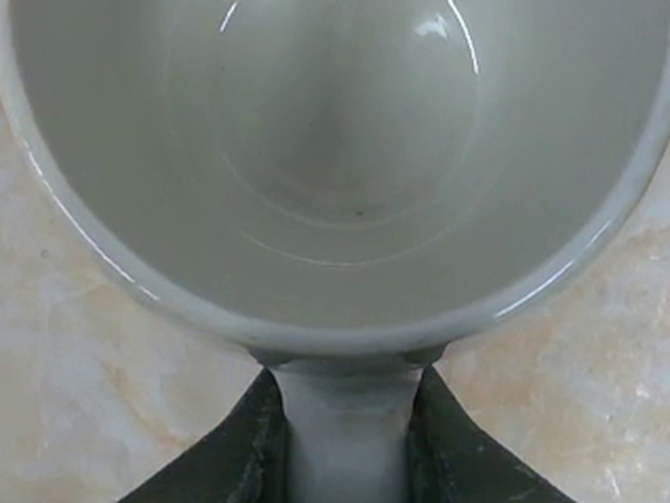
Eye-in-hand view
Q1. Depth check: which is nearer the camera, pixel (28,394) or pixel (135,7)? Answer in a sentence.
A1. Pixel (135,7) is nearer.

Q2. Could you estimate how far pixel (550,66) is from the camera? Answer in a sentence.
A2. It's 0.128m away.

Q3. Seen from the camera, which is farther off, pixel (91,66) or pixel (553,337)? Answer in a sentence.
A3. I think pixel (553,337).

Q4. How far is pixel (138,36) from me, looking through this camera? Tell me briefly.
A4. 0.127m from the camera.

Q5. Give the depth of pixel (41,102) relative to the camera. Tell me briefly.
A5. About 0.100m from the camera.

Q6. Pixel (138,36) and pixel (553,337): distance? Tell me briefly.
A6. roughly 0.112m

